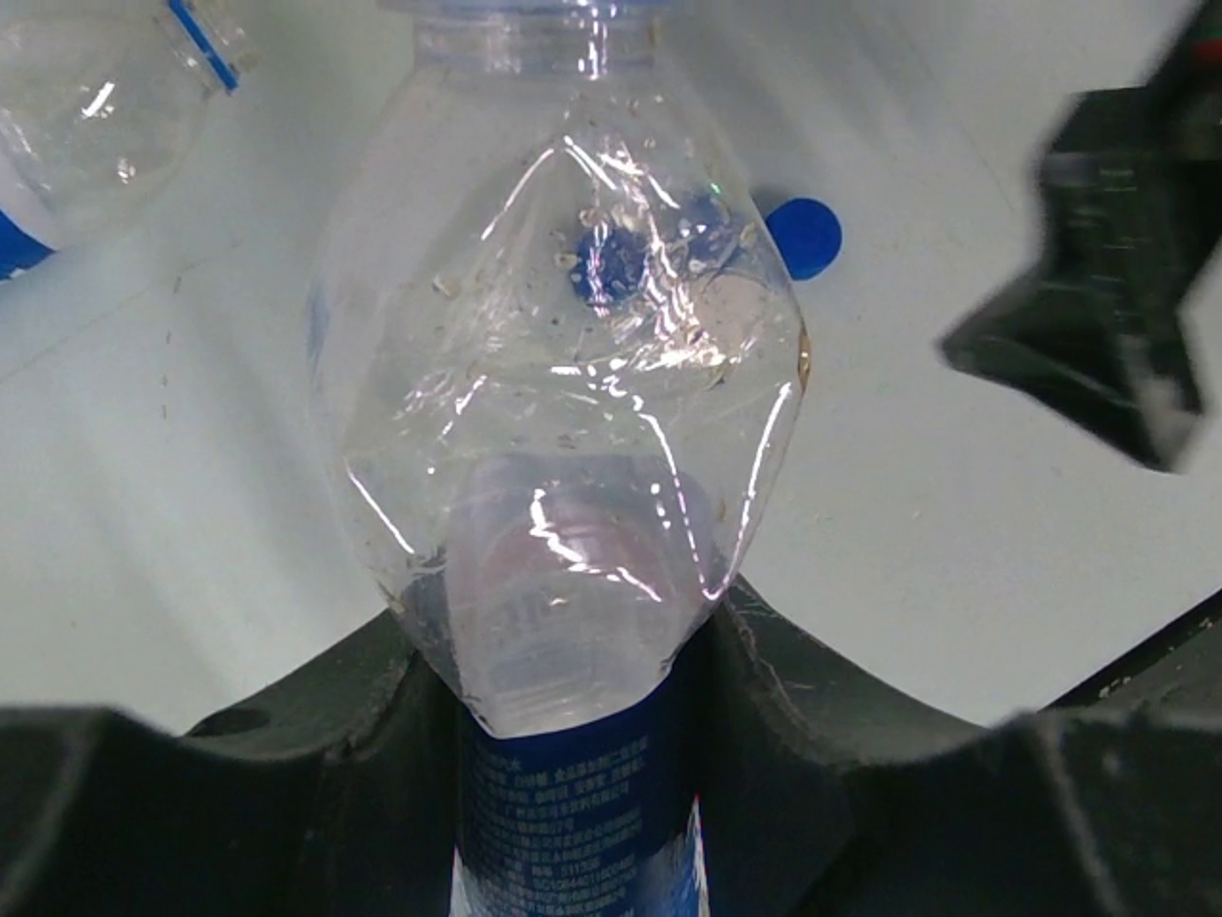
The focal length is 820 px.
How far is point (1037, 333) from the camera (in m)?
0.216
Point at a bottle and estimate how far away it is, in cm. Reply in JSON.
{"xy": [12, 153], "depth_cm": 24.5}
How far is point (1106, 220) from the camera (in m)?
0.155
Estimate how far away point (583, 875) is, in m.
0.103
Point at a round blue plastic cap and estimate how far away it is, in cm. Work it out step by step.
Position in the image: (804, 228)
Opposite edges: (791, 200), (825, 268)
Apparent size = √((825 − 791)² + (268 − 200)²) = 76 px
Physical size ≈ 2.9 cm
Depth = focal length × physical size ÷ apparent size = 820 × 2.9 ÷ 76 = 31.3 cm
